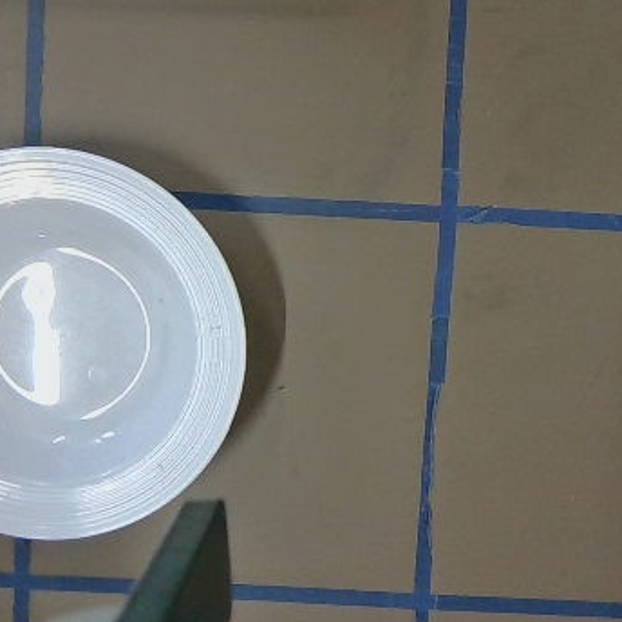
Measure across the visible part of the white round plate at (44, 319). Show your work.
Physical size ≈ 22.2 cm
Opposite edges: (46, 149), (46, 537)
Size in pixels = 537 − 149 = 388 px
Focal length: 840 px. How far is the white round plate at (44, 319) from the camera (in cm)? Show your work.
Distance = focal length × physical size ÷ size in pixels = 840 × 22.2 ÷ 388 = 48.1 cm
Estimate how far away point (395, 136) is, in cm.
49.2
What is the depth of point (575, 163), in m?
0.495
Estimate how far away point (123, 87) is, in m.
0.487
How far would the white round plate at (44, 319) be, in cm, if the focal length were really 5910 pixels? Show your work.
Distance = focal length × physical size ÷ size in pixels = 5910 × 22.2 ÷ 388 = 338.1 cm
